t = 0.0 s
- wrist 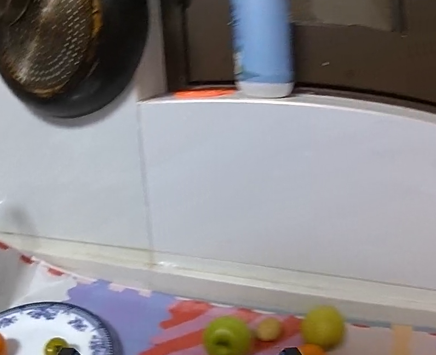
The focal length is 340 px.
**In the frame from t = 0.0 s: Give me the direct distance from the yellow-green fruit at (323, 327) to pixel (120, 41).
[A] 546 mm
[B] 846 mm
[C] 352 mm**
[C] 352 mm

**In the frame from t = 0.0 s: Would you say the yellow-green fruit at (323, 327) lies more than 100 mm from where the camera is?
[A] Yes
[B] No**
[A] Yes

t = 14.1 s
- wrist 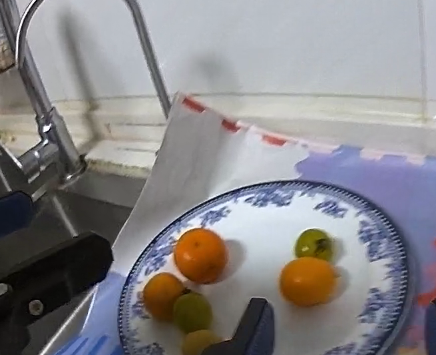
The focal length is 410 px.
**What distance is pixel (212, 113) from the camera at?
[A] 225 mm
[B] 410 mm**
[B] 410 mm

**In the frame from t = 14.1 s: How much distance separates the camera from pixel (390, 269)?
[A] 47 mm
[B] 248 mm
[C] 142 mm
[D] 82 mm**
[B] 248 mm

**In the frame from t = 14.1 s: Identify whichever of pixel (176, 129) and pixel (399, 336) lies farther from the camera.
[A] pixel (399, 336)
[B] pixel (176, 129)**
[B] pixel (176, 129)

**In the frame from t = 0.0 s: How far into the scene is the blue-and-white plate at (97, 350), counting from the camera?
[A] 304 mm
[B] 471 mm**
[A] 304 mm

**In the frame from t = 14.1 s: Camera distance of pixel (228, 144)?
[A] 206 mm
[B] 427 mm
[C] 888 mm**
[B] 427 mm

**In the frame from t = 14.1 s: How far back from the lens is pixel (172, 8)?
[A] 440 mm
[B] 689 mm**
[A] 440 mm

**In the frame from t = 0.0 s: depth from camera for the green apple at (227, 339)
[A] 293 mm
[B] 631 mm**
[A] 293 mm

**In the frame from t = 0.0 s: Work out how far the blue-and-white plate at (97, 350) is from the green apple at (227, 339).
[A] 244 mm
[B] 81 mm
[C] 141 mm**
[C] 141 mm

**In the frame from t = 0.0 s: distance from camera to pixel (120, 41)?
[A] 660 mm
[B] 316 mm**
[B] 316 mm

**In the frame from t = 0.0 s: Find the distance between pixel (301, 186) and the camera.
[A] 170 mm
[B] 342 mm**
[B] 342 mm

